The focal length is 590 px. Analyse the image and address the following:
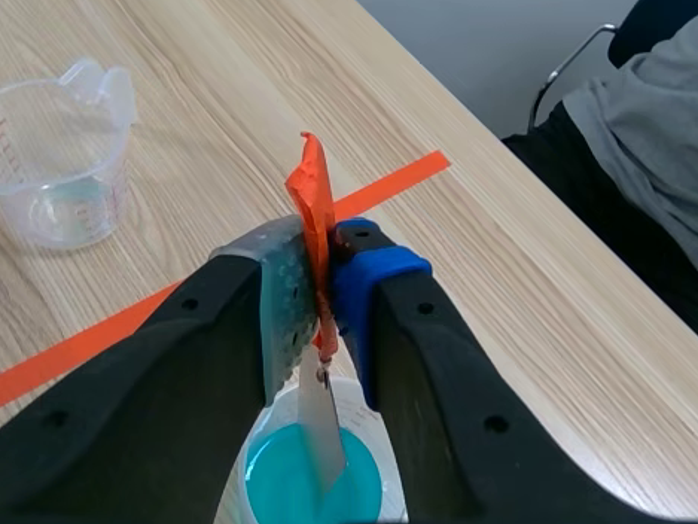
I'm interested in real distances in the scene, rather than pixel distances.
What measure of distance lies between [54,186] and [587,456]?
15.13 inches

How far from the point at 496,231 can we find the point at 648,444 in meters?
0.196

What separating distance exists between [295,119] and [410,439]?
45.7cm

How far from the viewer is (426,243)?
470mm

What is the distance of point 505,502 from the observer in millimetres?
57

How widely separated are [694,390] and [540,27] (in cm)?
69.4

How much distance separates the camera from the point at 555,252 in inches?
19.14

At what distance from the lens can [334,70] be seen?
55.2 cm

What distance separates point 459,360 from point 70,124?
0.425 m

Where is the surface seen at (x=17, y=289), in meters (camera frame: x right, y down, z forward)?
(-0.221, 0.018, 0.399)

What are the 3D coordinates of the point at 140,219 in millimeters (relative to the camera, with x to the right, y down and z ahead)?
(-154, -32, 440)

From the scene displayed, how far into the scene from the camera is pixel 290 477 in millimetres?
352

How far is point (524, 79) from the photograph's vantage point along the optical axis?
1021 millimetres

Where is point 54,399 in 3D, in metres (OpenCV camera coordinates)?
(-0.034, 0.016, 0.070)

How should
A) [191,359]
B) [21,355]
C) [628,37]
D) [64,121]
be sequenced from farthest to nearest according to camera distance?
[628,37] > [64,121] > [21,355] > [191,359]

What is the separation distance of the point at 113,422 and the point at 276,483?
0.303m

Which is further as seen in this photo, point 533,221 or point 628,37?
point 628,37

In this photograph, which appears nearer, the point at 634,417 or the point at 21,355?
the point at 21,355

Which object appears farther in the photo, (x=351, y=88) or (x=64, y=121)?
(x=351, y=88)

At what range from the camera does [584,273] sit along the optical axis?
0.481 meters

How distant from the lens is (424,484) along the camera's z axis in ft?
0.255

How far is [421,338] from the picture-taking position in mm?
82

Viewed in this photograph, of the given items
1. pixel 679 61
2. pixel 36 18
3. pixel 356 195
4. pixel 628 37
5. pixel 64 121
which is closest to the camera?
pixel 64 121
